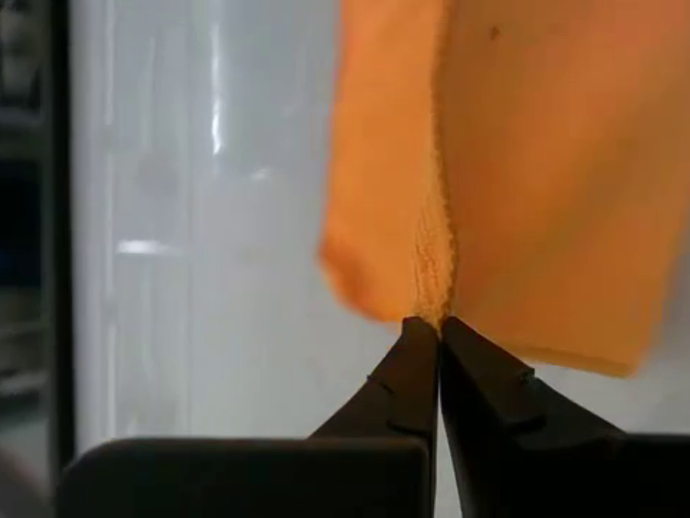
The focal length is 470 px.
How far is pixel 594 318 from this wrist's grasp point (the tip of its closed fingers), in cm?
10.6

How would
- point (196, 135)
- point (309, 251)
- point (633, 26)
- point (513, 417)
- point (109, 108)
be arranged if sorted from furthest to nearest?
point (109, 108)
point (196, 135)
point (309, 251)
point (633, 26)
point (513, 417)

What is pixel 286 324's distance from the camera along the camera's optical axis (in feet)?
0.965

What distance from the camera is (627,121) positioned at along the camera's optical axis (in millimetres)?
169

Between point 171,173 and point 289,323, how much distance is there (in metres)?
0.160

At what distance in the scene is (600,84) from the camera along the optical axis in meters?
0.172

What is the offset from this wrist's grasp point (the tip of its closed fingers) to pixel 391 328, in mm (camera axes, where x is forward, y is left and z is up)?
(141, -5, -17)

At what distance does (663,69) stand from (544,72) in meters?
0.043

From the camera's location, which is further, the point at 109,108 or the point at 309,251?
the point at 109,108

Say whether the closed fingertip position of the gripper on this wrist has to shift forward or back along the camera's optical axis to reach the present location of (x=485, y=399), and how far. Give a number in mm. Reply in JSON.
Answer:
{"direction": "back", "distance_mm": 43}

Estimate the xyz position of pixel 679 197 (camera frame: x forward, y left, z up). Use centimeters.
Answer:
(16.8, -12.9, 2.4)

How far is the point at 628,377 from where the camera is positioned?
0.576 feet

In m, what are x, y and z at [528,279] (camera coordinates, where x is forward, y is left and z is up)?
(0.182, -0.074, -0.008)

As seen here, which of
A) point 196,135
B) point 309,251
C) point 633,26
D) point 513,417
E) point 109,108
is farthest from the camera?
point 109,108

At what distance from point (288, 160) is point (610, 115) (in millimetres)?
181

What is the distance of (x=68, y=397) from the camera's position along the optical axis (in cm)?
47.4

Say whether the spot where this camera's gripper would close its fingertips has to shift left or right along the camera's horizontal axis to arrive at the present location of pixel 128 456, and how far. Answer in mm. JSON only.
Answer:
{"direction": "left", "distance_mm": 37}

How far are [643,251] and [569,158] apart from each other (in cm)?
4.7

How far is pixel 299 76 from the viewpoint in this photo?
281 mm

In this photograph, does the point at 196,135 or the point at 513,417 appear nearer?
the point at 513,417

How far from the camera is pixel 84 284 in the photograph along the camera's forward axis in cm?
46.2

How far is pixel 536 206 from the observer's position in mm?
183

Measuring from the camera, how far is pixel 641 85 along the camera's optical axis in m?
0.166

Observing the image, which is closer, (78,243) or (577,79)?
(577,79)

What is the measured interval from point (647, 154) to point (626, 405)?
0.099m

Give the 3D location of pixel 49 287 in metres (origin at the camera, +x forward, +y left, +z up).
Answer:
(0.467, 0.279, -0.027)

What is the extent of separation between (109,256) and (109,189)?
59 millimetres
